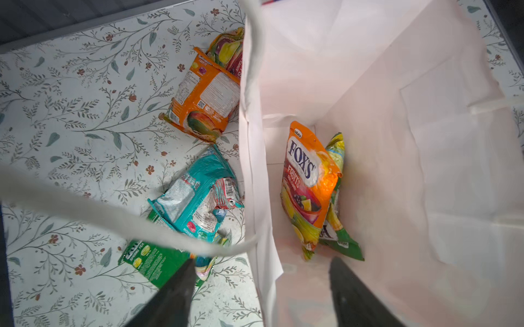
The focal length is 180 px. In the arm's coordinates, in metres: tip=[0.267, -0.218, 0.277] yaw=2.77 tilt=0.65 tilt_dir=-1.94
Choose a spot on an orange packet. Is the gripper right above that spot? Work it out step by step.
Orange packet: pixel (306, 184)
Going straight down, the gripper lands at: (260, 219)
Gap right in the picture ≈ 0.056 m
Gap up in the picture ≈ 0.051 m
Picture right, in the arm's axes = (cos(yaw), sin(yaw)) = (cos(2.77), sin(2.77)) = (-0.932, 0.363)
Picture up, in the arm's axes = (-sin(yaw), cos(yaw)) = (-0.363, -0.932)
Move = gap right × picture right + gap up × picture up = 0.056 × (-0.932, 0.363) + 0.051 × (-0.363, -0.932) = (-0.071, -0.027) m
Target = tip + move = (0.267, -0.218) + (-0.071, -0.027) = (0.196, -0.245) m
Length of the move = √((-0.071)² + (-0.027)²) = 0.076 m
Lined up (within 0.02 m)? 0.076 ≥ 0.02, so no
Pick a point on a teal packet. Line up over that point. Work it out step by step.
Teal packet: pixel (195, 195)
Going straight down, the gripper lands at: (260, 219)
Gap right in the picture ≈ -0.108 m
Gap up in the picture ≈ 0.041 m
Picture right, in the arm's axes = (cos(yaw), sin(yaw)) = (cos(2.77), sin(2.77)) = (-0.932, 0.363)
Picture up, in the arm's axes = (-sin(yaw), cos(yaw)) = (-0.363, -0.932)
Move = gap right × picture right + gap up × picture up = -0.108 × (-0.932, 0.363) + 0.041 × (-0.363, -0.932) = (0.086, -0.077) m
Target = tip + move = (0.267, -0.218) + (0.086, -0.077) = (0.353, -0.295) m
Length of the move = √(0.086² + (-0.077)²) = 0.115 m
Already lined up (within 0.02 m)? 0.115 ≥ 0.02, so no
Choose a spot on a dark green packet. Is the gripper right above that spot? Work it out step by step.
Dark green packet: pixel (153, 260)
Going straight down, the gripper lands at: (260, 219)
Gap right in the picture ≈ -0.182 m
Gap up in the picture ≈ -0.061 m
Picture right, in the arm's axes = (cos(yaw), sin(yaw)) = (cos(2.77), sin(2.77)) = (-0.932, 0.363)
Picture up, in the arm's axes = (-sin(yaw), cos(yaw)) = (-0.363, -0.932)
Move = gap right × picture right + gap up × picture up = -0.182 × (-0.932, 0.363) + (-0.061) × (-0.363, -0.932) = (0.192, -0.009) m
Target = tip + move = (0.267, -0.218) + (0.192, -0.009) = (0.459, -0.227) m
Length of the move = √(0.192² + (-0.009)²) = 0.192 m
Lined up (within 0.02 m)? 0.192 ≥ 0.02, so no
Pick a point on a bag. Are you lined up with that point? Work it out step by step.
Bag: pixel (397, 142)
Going straight down, the gripper lands at: (260, 219)
Gap right in the picture ≈ 0.121 m
Gap up in the picture ≈ 0.080 m
Picture right, in the arm's axes = (cos(yaw), sin(yaw)) = (cos(2.77), sin(2.77)) = (-0.932, 0.363)
Picture up, in the arm's axes = (-sin(yaw), cos(yaw)) = (-0.363, -0.932)
Move = gap right × picture right + gap up × picture up = 0.121 × (-0.932, 0.363) + 0.080 × (-0.363, -0.932) = (-0.142, -0.031) m
Target = tip + move = (0.267, -0.218) + (-0.142, -0.031) = (0.125, -0.249) m
Length of the move = √((-0.142)² + (-0.031)²) = 0.145 m
Lined up (within 0.02 m)? 0.145 ≥ 0.02, so no
